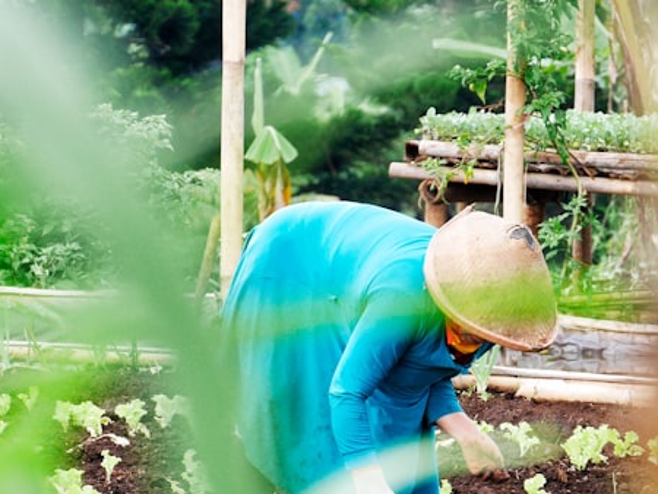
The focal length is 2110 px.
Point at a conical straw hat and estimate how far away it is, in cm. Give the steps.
Position in the image: (493, 281)
Edges: (443, 225), (547, 344)
Size in the image = sqrt((547 - 443)^2 + (344 - 225)^2) = 158 px
Real size ≈ 34.9 cm
Distance from the camera = focal length * real size / size in the image = 2110 * 34.9 / 158 = 466.1 cm
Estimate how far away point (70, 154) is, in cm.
213.5
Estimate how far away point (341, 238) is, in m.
5.262
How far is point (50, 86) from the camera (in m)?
2.134
